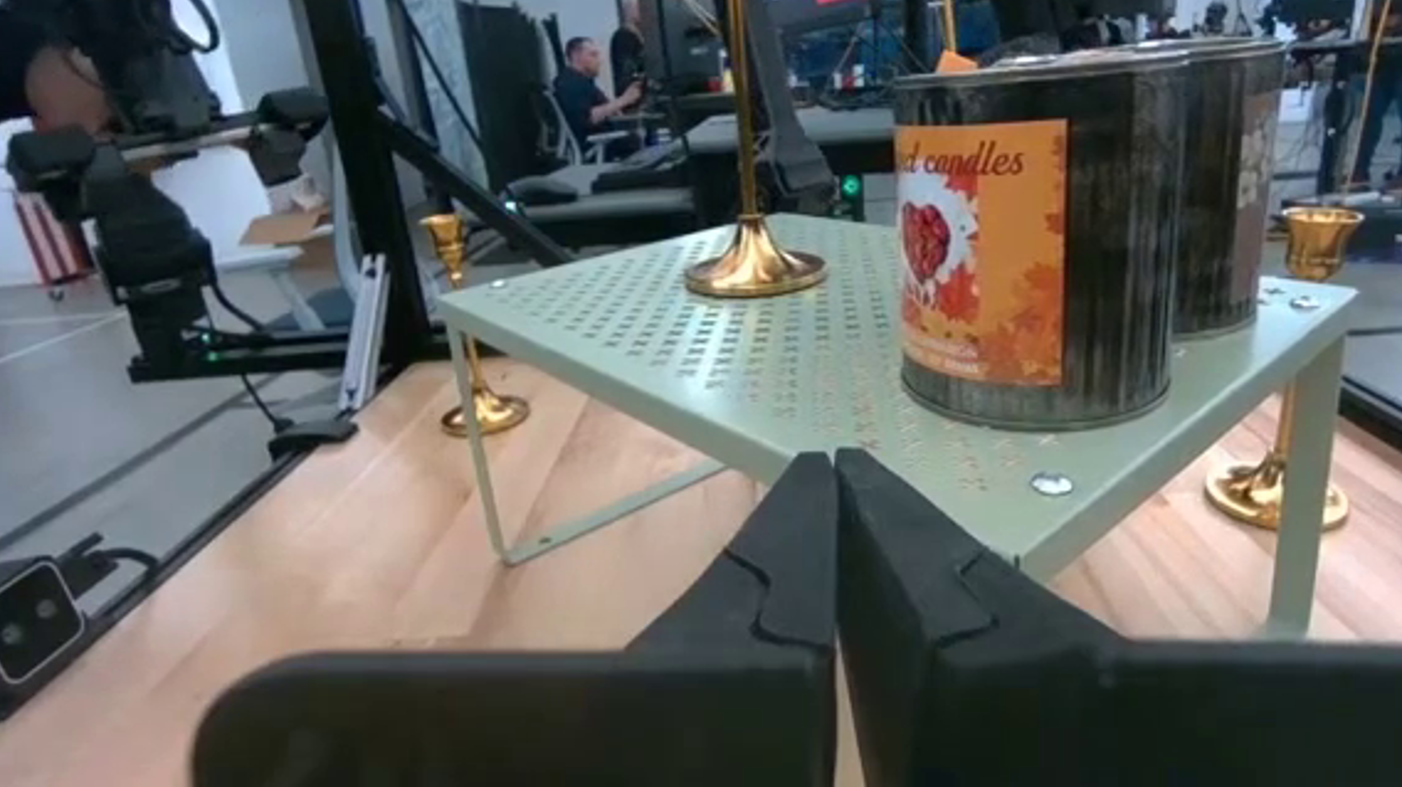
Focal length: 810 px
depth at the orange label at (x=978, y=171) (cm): 19.1
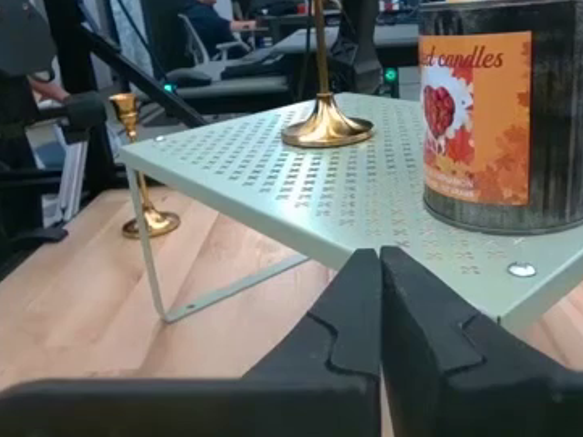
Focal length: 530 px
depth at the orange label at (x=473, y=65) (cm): 19.2
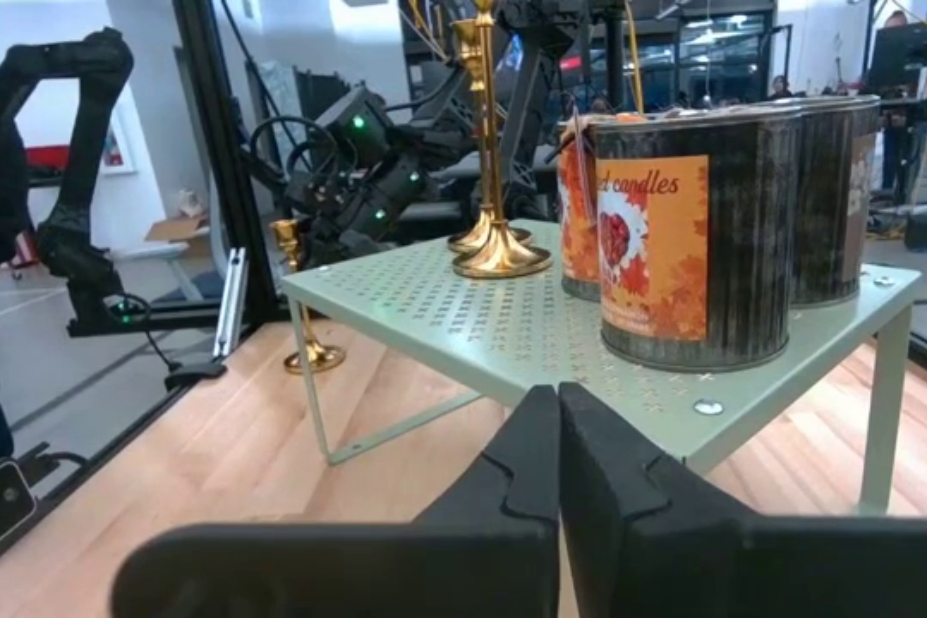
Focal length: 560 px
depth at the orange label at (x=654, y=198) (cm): 17.1
